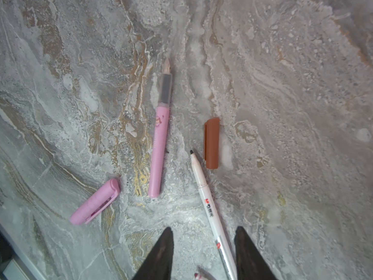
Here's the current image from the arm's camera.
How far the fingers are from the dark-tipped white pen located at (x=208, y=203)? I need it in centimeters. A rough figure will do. 5 centimetres
